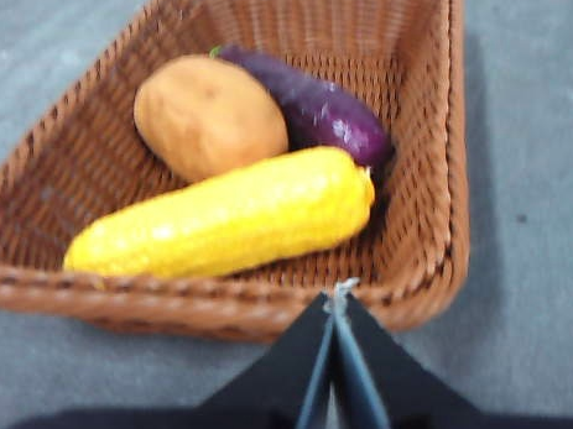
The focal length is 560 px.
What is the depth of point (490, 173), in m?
0.307
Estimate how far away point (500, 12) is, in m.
0.447
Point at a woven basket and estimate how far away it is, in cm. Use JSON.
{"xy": [443, 137], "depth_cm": 23.0}
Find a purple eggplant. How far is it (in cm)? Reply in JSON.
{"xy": [313, 105], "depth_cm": 27.4}
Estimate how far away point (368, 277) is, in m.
0.253
